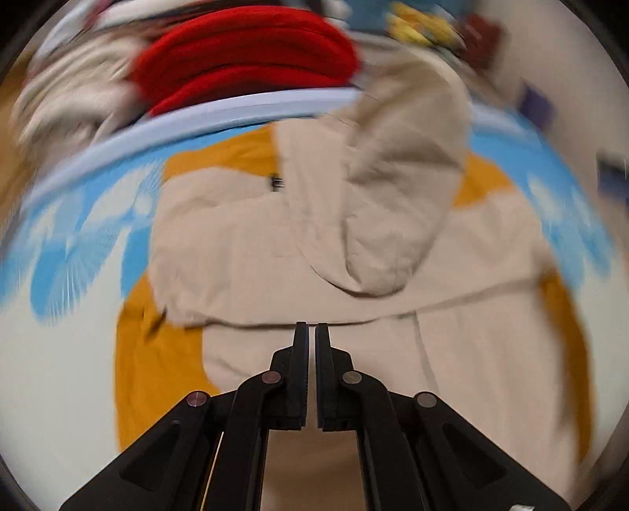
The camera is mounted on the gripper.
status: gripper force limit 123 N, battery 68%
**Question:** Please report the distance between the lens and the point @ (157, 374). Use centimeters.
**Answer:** 16.7

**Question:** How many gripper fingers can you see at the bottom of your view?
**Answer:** Two

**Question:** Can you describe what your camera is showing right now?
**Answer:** My black gripper is over a beige and mustard-yellow hooded garment laid on a blue and white patterned surface, with a red folded cloth and other fabrics behind it.

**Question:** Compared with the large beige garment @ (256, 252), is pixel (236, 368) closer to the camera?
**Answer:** yes

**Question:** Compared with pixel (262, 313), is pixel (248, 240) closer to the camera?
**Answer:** no

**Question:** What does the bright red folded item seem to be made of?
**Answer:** Soft fabric, maybe fleece

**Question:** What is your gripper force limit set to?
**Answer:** 123 N

